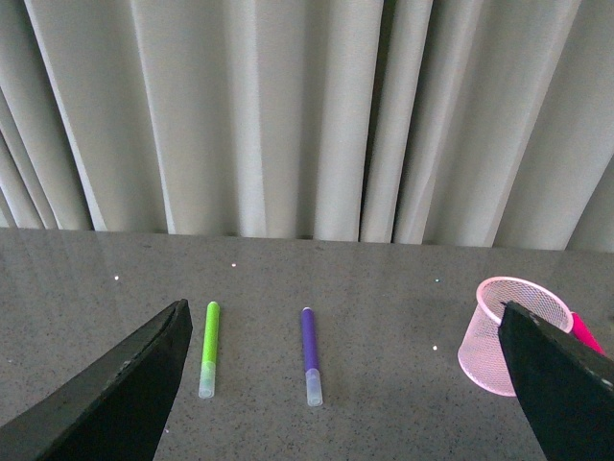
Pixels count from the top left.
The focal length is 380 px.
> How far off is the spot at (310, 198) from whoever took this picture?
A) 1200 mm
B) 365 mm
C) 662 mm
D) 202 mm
C
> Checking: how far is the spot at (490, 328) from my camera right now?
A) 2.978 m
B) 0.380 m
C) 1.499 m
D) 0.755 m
B
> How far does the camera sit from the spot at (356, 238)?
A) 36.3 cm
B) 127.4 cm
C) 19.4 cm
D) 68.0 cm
D
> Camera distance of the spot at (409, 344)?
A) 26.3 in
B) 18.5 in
B
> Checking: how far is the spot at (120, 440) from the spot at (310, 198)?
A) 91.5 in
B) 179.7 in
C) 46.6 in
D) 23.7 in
D
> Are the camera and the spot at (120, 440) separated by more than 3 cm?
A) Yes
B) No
A
